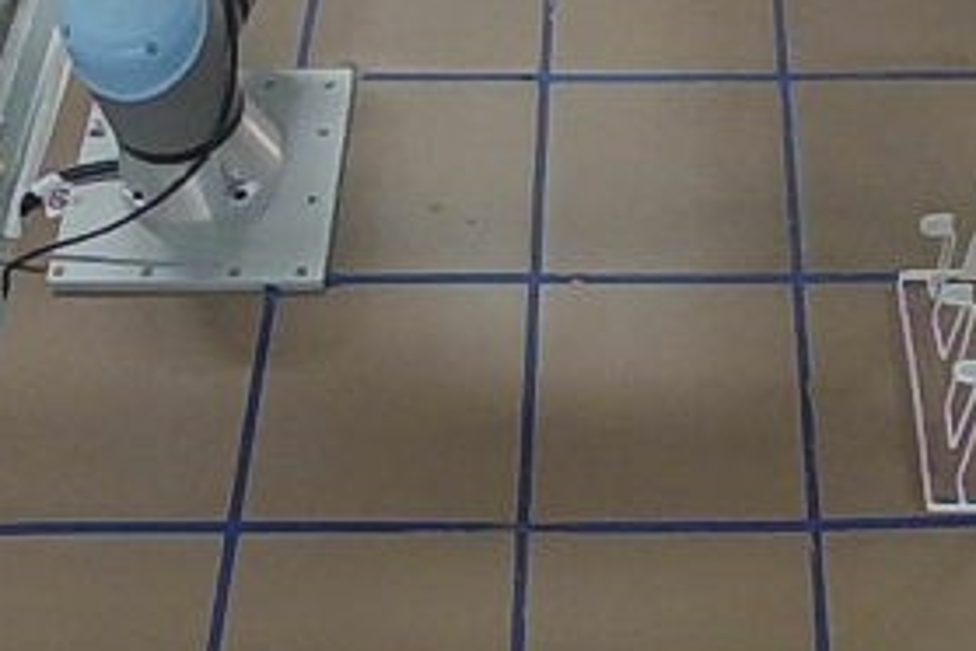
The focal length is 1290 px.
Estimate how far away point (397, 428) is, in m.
1.105
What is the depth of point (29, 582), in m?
1.039
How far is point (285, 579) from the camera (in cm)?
104.2
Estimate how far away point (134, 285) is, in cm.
117.7
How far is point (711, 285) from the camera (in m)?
1.179
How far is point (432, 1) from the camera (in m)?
1.346
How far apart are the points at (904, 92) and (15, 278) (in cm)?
86.2
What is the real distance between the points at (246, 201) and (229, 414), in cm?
20.5
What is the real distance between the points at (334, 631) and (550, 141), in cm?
50.8
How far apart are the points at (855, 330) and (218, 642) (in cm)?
59.1
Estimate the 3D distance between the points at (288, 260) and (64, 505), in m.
0.282
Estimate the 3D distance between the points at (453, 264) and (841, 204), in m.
0.368
